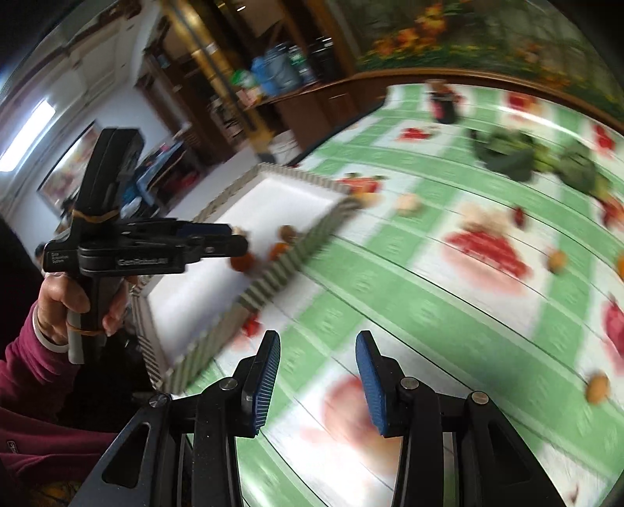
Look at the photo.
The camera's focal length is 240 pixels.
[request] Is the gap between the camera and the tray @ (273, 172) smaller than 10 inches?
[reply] no
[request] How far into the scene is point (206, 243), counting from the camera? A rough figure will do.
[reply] about 7 inches
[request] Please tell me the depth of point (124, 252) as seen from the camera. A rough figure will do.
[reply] about 4 inches
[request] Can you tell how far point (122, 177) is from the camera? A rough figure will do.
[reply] about 5 inches
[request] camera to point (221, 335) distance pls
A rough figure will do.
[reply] about 9 inches
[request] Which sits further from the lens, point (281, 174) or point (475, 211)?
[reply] point (281, 174)
